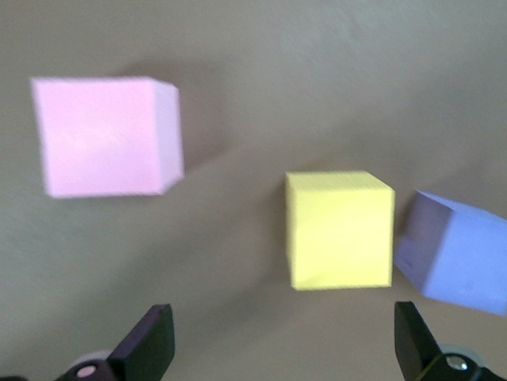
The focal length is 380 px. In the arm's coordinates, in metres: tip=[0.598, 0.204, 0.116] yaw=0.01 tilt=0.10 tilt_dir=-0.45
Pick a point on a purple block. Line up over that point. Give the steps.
Purple block: pixel (465, 249)
Where the gripper would land: (279, 228)
Offset right in the image ≈ 0.116 m
Offset up in the image ≈ -0.001 m
Image right, in the arm's axes = (cos(yaw), sin(yaw)) = (cos(0.01), sin(0.01)) = (1.000, 0.010)
Image up, in the arm's axes = (-sin(yaw), cos(yaw)) = (-0.010, 1.000)
Move = offset right · image right + offset up · image up = 0.116 · (1.000, 0.010) + (-0.001) · (-0.010, 1.000) = (0.116, 0.000) m
Goal = tip + move = (0.598, 0.204) + (0.116, 0.000) = (0.714, 0.204) m
Distance to move = √(0.116² + 0.000²) = 0.116 m
Lined up already (within 0.02 m)? 0.116 ≥ 0.02, so no
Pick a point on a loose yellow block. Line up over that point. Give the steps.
Loose yellow block: pixel (338, 227)
Where the gripper would land: (279, 228)
Offset right in the image ≈ 0.034 m
Offset up in the image ≈ 0.018 m
Image right, in the arm's axes = (cos(yaw), sin(yaw)) = (cos(0.01), sin(0.01)) = (1.000, 0.010)
Image up, in the arm's axes = (-sin(yaw), cos(yaw)) = (-0.010, 1.000)
Move = offset right · image right + offset up · image up = 0.034 · (1.000, 0.010) + 0.018 · (-0.010, 1.000) = (0.034, 0.018) m
Goal = tip + move = (0.598, 0.204) + (0.034, 0.018) = (0.632, 0.222) m
Distance to move = √(0.034² + 0.018²) = 0.038 m
Lined up already (within 0.02 m)? 0.038 ≥ 0.02, so no
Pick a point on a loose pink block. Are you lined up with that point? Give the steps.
Loose pink block: pixel (104, 135)
Where the gripper would land: (279, 228)
Offset right in the image ≈ -0.093 m
Offset up in the image ≈ 0.074 m
Image right, in the arm's axes = (cos(yaw), sin(yaw)) = (cos(0.01), sin(0.01)) = (1.000, 0.010)
Image up, in the arm's axes = (-sin(yaw), cos(yaw)) = (-0.010, 1.000)
Move = offset right · image right + offset up · image up = -0.093 · (1.000, 0.010) + 0.074 · (-0.010, 1.000) = (-0.094, 0.073) m
Goal = tip + move = (0.598, 0.204) + (-0.094, 0.073) = (0.504, 0.277) m
Distance to move = √((-0.094)² + 0.073²) = 0.119 m
Lined up (within 0.02 m)? 0.119 ≥ 0.02, so no
